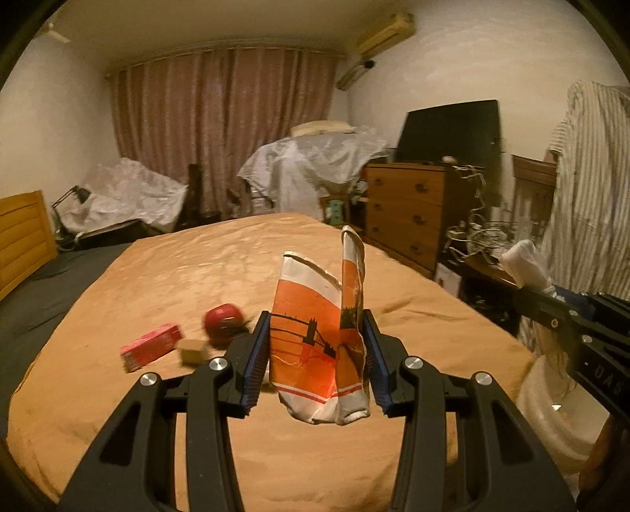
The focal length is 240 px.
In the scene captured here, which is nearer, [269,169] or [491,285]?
[491,285]

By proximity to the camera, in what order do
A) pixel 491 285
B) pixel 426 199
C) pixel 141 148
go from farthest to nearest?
pixel 141 148, pixel 426 199, pixel 491 285

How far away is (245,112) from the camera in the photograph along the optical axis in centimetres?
221.0

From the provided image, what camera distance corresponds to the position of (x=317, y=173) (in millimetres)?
1999

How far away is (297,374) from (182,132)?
9.136ft

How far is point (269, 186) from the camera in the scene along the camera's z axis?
84.29 inches

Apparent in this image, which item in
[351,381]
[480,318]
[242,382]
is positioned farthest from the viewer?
[480,318]

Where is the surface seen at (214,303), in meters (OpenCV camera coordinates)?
(-0.253, 0.107, 0.540)

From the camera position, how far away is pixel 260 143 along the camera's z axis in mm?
2408

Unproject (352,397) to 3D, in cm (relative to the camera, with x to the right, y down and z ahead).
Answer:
(1.3, 5.3, 8.1)

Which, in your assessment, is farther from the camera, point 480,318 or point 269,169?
point 269,169

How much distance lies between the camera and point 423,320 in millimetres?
439

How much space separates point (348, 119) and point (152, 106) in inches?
93.80

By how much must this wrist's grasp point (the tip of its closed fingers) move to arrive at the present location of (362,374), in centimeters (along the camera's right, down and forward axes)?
(1.7, 1.0, -4.4)

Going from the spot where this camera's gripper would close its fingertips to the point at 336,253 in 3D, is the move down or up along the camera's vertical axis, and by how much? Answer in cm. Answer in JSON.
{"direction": "up", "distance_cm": 5.8}

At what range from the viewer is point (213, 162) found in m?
2.22

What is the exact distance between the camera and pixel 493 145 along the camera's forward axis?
1.04m

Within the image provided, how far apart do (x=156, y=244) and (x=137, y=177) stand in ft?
4.46

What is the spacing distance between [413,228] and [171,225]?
187.6cm

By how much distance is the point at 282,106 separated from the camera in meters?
2.36

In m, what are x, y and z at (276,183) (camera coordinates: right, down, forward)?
(-0.386, -0.689, 2.075)

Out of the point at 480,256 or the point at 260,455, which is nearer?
the point at 260,455

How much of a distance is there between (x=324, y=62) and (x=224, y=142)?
5.496 feet

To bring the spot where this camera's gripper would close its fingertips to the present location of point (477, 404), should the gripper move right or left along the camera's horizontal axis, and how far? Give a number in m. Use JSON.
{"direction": "right", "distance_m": 0.044}

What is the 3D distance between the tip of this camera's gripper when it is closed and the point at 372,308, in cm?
38.5

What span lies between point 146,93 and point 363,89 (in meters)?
2.49

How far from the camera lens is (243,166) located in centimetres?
241.2
